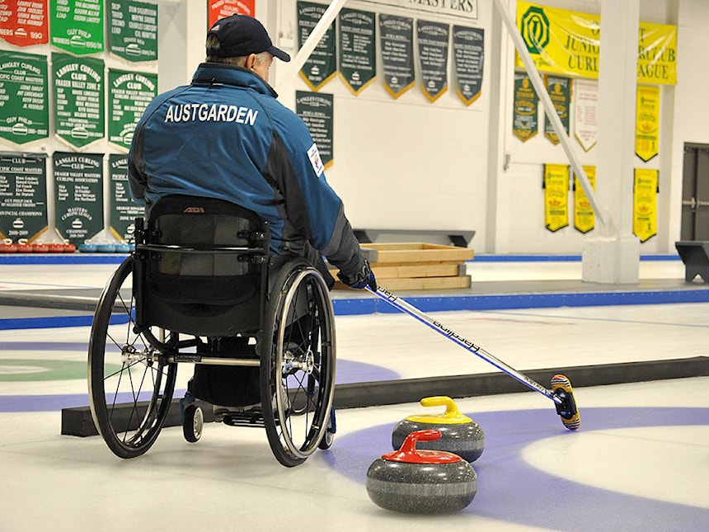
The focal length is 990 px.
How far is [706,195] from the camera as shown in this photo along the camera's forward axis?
62.0 feet

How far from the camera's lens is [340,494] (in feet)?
7.49

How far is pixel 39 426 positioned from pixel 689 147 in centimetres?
1747

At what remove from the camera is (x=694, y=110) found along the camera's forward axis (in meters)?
18.6

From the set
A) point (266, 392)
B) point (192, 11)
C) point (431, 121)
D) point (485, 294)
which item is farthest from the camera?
point (431, 121)

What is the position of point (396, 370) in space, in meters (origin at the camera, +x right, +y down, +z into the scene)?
(0.19, 0.47, 4.49)

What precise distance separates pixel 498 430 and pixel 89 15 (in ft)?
37.1

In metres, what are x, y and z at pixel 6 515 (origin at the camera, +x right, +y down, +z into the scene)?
(-0.72, 0.51, 2.05)

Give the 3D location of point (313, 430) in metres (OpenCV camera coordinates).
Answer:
(-0.11, 0.44, 2.65)

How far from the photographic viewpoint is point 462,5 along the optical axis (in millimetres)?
15912

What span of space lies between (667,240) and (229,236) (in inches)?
672

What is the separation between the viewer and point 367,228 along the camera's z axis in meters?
14.9

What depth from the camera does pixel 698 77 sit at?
1862 cm

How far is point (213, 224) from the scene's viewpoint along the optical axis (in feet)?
8.02

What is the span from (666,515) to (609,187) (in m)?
7.99

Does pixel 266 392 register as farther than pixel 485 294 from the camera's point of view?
No

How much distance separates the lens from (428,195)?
15601 mm

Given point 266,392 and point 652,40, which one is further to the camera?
point 652,40

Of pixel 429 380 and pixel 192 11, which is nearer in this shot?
pixel 429 380

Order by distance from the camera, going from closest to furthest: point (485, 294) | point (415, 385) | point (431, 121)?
point (415, 385), point (485, 294), point (431, 121)

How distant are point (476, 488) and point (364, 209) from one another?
1296 cm

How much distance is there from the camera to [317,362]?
2.66 metres

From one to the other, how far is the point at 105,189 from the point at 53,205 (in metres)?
0.72
